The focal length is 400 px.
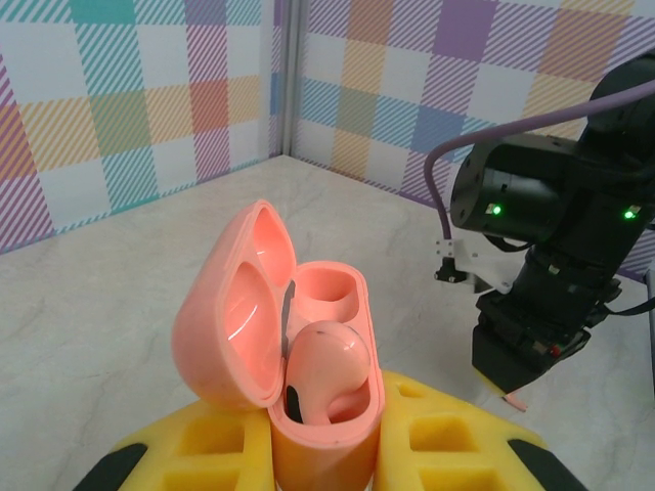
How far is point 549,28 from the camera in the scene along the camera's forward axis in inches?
23.46

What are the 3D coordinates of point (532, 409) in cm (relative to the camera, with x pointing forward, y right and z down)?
(38.3, 20.3, 15.7)

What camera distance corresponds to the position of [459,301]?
51.6cm

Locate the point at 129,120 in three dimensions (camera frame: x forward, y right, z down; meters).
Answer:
(0.608, -0.293, -0.193)

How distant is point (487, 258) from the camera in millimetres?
359

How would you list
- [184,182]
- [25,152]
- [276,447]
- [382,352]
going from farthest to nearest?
1. [184,182]
2. [25,152]
3. [382,352]
4. [276,447]

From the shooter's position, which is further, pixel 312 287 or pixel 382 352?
pixel 382 352

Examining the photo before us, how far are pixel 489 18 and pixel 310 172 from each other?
409 millimetres

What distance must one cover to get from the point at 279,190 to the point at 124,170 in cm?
26.0

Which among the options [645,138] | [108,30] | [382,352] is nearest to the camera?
[645,138]

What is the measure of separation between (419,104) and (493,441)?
0.766 meters

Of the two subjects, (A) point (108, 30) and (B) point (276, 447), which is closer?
(B) point (276, 447)

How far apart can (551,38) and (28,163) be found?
760mm

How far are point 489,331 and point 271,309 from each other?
0.304 metres

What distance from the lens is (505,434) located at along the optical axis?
0.201 feet

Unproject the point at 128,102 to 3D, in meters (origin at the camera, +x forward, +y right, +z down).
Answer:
(0.597, -0.290, -0.216)

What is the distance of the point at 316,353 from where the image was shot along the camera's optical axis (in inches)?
2.69

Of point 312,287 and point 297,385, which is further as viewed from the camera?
point 312,287

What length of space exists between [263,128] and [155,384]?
25.26 inches

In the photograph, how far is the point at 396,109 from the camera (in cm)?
77.8

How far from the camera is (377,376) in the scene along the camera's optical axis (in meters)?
0.075

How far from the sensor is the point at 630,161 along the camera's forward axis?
0.791 feet

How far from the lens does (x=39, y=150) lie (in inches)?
20.45
